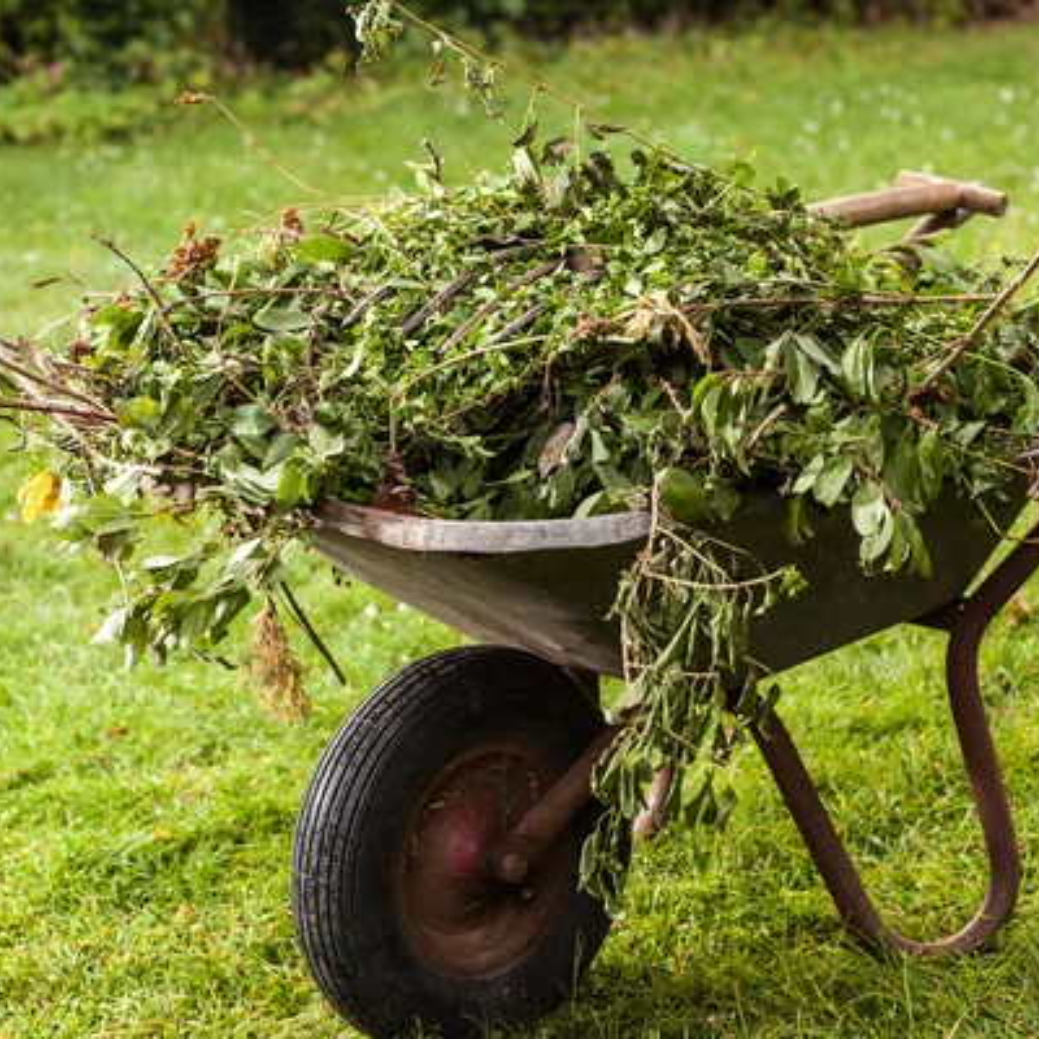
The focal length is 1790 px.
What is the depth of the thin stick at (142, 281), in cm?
218.7
